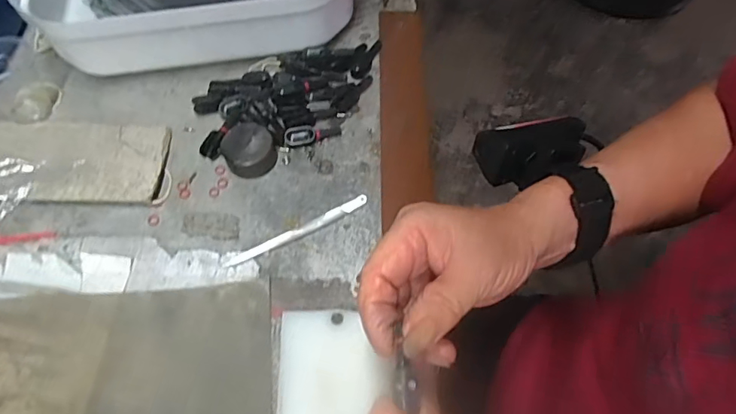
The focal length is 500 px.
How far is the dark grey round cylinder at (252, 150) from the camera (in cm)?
37.9
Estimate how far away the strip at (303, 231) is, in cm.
35.4
